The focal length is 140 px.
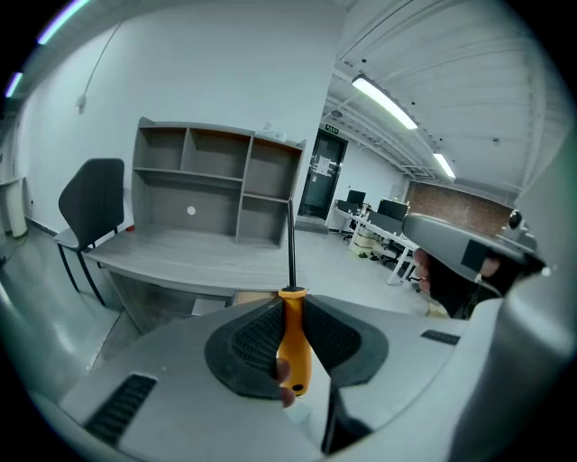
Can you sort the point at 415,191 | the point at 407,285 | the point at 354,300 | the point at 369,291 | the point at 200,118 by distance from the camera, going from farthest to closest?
the point at 415,191
the point at 407,285
the point at 369,291
the point at 354,300
the point at 200,118

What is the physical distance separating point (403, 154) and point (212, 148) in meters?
4.08

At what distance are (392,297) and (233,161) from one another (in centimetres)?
243.6

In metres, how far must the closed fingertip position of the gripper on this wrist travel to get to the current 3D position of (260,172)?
0.73

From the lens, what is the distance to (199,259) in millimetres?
505

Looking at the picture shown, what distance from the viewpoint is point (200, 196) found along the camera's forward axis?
26.84 inches

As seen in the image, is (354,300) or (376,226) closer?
(354,300)

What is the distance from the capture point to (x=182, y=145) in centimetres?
54.5

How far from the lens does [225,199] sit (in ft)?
2.38

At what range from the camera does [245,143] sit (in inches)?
25.03

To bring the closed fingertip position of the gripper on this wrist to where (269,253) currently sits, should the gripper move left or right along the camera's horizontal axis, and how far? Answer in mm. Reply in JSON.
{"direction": "left", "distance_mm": 121}

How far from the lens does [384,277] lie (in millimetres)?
2078

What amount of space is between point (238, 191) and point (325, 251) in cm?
223.0

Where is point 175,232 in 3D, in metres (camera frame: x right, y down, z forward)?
(-0.650, 0.015, 0.638)

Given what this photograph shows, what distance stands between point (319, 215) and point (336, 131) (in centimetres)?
218.2

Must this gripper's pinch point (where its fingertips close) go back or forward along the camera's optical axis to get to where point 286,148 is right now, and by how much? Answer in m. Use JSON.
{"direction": "forward", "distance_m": 0.526}

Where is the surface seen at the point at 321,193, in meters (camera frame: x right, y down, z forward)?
(0.843, -0.991, 3.621)

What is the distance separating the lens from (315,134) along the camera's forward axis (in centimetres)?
70.6

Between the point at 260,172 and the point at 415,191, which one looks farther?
the point at 415,191

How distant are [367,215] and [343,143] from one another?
81.03 inches

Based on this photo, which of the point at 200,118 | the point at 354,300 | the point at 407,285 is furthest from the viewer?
the point at 407,285

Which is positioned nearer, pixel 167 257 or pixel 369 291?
pixel 167 257

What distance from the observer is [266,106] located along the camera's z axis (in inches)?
22.96

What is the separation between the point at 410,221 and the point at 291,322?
0.14 metres

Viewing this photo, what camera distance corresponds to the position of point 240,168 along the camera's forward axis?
682 mm

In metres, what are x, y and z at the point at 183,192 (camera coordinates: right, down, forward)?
(-0.608, -0.211, 0.646)

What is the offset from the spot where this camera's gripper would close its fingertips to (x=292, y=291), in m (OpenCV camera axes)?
(-0.006, 0.000, 0.000)
